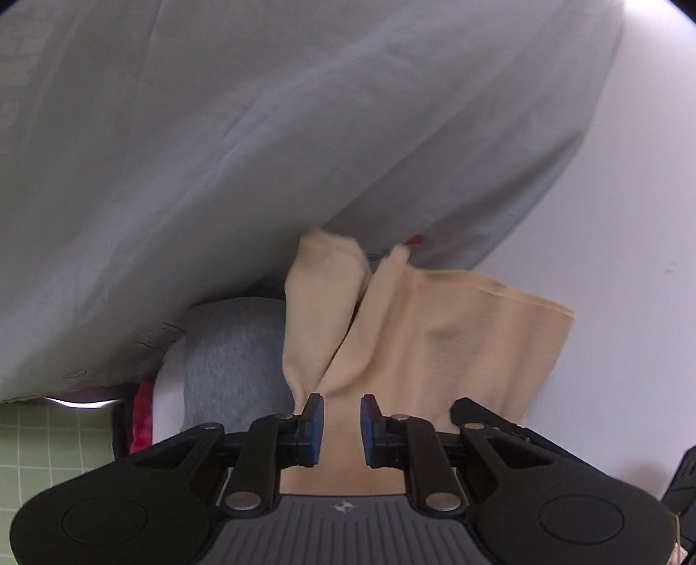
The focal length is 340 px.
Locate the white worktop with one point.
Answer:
(638, 197)

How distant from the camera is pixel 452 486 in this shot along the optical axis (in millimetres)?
59

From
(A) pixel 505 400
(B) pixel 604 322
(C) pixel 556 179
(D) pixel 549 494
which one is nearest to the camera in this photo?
(D) pixel 549 494

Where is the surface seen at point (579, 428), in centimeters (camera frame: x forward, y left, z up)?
(22.5, -20.5, -12.1)

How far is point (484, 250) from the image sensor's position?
0.326 meters

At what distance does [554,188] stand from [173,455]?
357 mm

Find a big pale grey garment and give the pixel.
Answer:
(206,151)

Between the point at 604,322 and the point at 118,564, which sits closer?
the point at 118,564

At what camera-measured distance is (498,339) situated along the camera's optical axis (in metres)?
0.175

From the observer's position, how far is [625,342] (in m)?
0.214

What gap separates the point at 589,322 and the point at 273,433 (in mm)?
281

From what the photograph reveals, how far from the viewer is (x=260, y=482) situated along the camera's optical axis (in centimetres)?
6.0

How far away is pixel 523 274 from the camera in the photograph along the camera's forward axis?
0.965ft

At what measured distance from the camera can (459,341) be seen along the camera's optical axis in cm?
17.3

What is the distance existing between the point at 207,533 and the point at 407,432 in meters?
0.064

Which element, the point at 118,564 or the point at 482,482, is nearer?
the point at 118,564

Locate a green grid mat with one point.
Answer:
[25,460]

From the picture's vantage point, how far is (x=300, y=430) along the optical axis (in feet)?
0.314

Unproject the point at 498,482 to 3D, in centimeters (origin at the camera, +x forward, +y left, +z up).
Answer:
(5.8, -3.3, -4.2)

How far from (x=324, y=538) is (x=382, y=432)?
0.055 m
